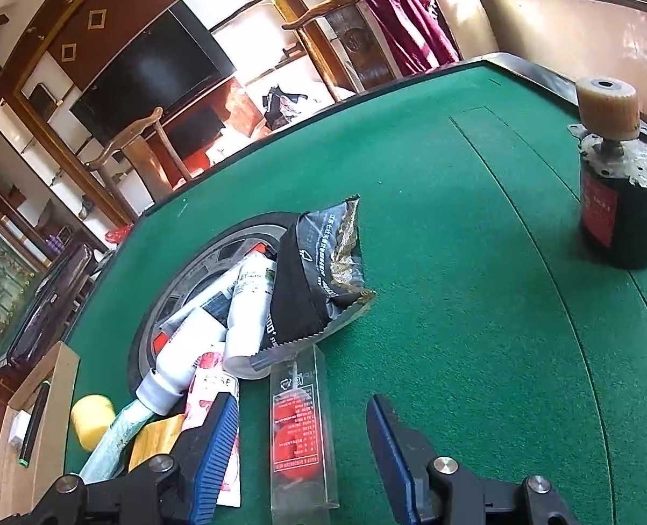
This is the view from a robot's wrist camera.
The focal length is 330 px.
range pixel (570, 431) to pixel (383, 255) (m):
0.156
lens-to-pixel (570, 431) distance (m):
0.091
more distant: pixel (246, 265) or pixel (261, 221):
pixel (261, 221)
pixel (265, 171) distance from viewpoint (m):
0.464
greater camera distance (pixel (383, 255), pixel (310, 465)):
pixel (383, 255)
